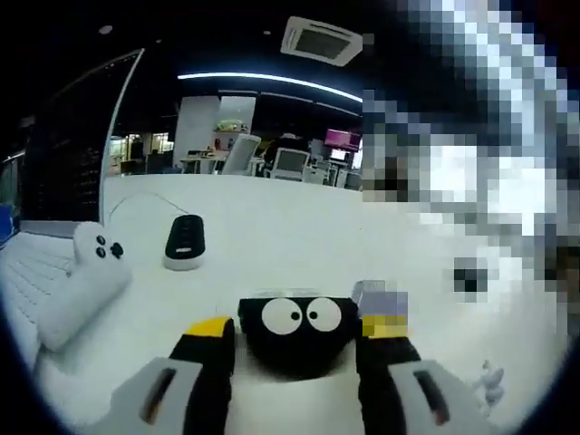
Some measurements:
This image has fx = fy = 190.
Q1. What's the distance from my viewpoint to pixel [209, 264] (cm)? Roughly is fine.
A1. 19 cm

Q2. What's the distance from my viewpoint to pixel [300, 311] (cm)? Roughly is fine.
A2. 10 cm

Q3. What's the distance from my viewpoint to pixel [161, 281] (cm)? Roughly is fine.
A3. 14 cm

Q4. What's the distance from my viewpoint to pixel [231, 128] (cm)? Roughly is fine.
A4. 319 cm

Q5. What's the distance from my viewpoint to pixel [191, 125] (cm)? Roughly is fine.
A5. 369 cm

